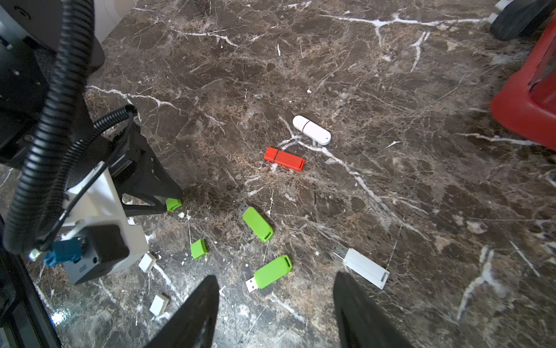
* **end effector advance needed to reach the green usb drive located at (276,268):** 8.8 cm
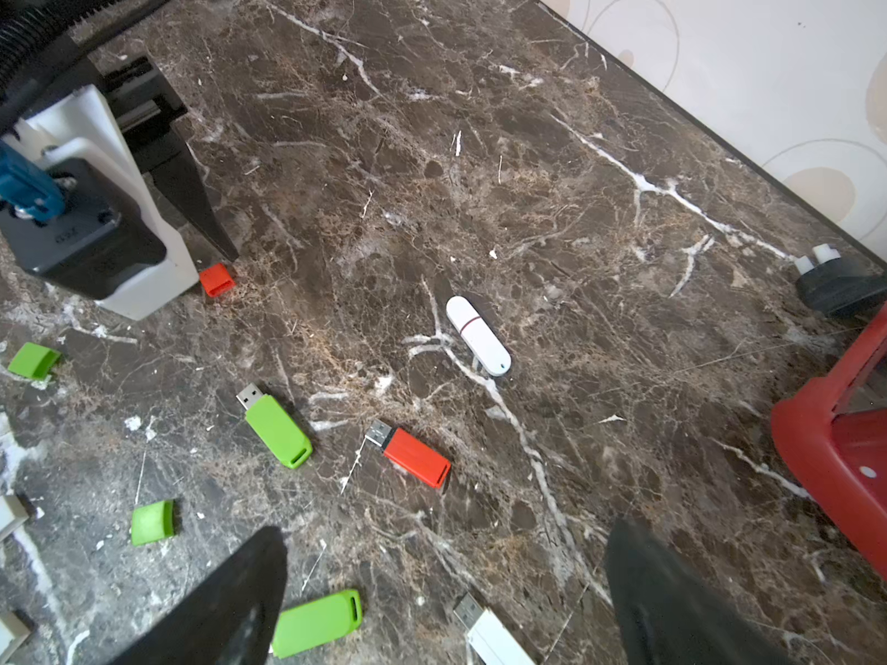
* **end effector advance needed to reach the small white usb drive located at (489,638):** 4.4 cm
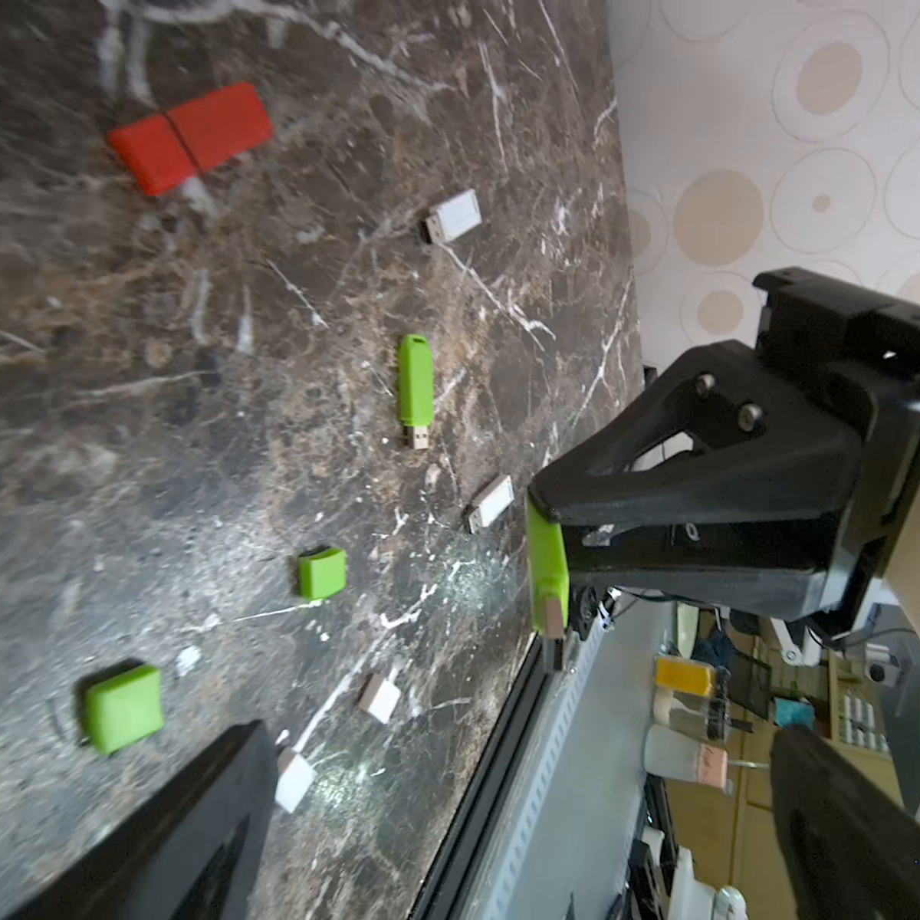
* **end effector advance needed to reach the small green usb drive located at (413,362):** 19.5 cm
